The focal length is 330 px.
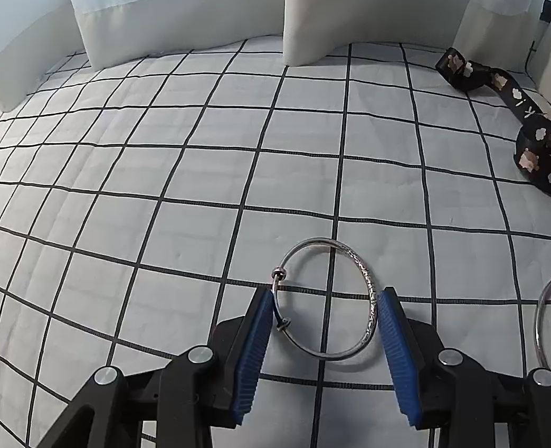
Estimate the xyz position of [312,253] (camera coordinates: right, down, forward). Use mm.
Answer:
(16, 13, 144)

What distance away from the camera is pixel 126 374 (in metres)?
0.12

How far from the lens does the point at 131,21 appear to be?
0.22 meters

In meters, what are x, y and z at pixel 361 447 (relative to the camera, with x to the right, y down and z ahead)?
(0.029, 0.085, 0.099)

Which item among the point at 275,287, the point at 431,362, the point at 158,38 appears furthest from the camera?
the point at 158,38

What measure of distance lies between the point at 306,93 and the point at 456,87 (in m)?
0.11

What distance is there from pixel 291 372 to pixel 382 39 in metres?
0.27

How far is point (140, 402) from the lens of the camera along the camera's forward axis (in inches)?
2.71

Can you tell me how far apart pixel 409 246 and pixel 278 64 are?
0.552 ft

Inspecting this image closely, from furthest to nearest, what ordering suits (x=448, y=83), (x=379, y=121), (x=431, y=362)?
(x=448, y=83) → (x=379, y=121) → (x=431, y=362)

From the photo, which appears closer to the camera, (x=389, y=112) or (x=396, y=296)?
(x=396, y=296)

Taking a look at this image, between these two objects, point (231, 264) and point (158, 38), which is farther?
point (158, 38)

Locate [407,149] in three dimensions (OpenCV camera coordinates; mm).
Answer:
(74, -43, 171)

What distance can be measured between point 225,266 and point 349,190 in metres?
0.07

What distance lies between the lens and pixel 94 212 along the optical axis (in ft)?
0.55

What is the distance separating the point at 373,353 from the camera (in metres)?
0.12

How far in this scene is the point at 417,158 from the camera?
0.549 feet

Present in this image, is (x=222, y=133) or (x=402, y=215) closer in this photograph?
(x=402, y=215)

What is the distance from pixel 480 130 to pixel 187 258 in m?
0.19

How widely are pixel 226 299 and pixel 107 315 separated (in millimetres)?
60

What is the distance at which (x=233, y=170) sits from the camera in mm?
173

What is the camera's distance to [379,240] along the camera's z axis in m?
0.14

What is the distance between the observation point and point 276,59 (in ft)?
0.76
